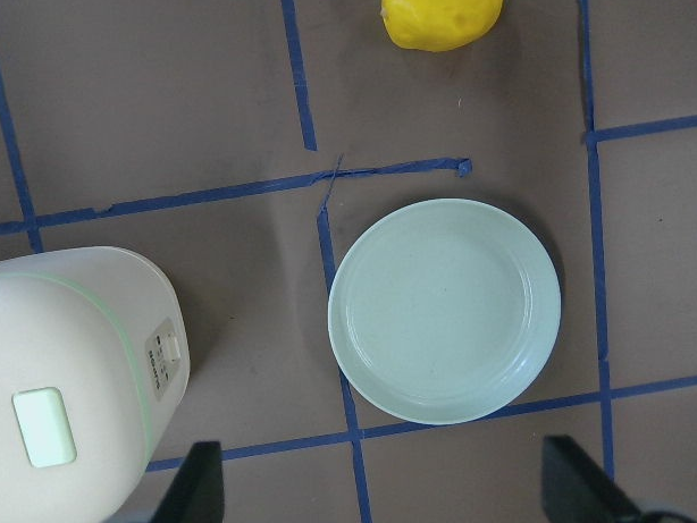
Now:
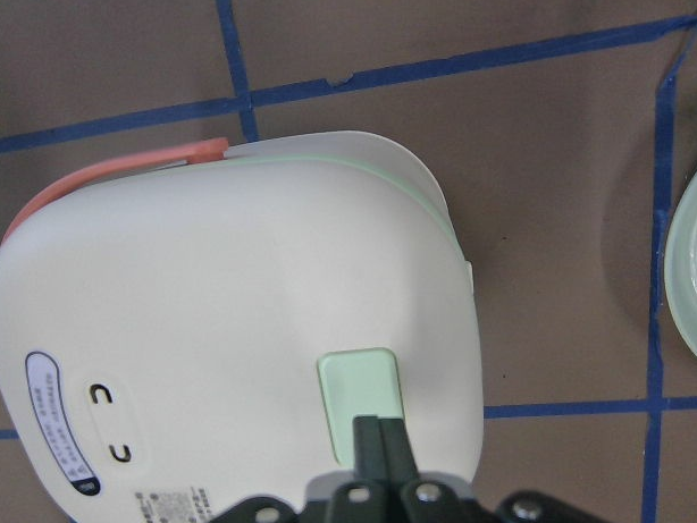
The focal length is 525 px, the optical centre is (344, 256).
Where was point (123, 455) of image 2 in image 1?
out of view
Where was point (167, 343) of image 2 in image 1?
out of view
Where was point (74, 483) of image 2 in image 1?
out of view
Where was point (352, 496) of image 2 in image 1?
on the gripper
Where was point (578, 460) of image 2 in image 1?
[308, 485]
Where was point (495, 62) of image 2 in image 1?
[210, 198]
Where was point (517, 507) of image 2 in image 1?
on the gripper
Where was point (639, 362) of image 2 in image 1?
[338, 403]
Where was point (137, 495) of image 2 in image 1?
out of view
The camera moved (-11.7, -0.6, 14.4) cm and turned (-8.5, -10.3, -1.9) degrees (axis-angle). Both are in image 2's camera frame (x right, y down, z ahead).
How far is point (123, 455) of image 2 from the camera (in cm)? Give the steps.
In image 1: out of view, so can't triangulate
Depth by eye: about 19.3 cm
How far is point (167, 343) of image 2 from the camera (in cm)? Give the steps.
In image 1: out of view, so can't triangulate
Depth by eye: about 17.5 cm
